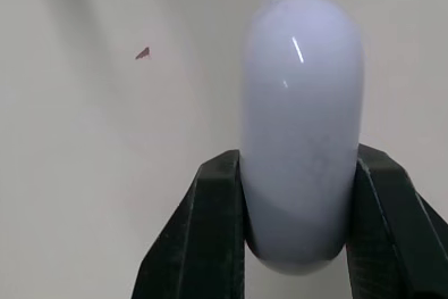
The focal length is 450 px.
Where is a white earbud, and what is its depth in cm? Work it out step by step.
Location: (303, 49)
Endpoints: (243, 129), (359, 133)
Size in the image = √((359 − 243)² + (133 − 129)²) = 116 px
True size ≈ 2.0 cm
Depth = focal length × true size / size in the image = 450 × 2.0 / 116 = 7.8 cm
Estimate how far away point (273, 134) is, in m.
0.07
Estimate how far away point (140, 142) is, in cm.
17.6
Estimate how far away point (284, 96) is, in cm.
7.1
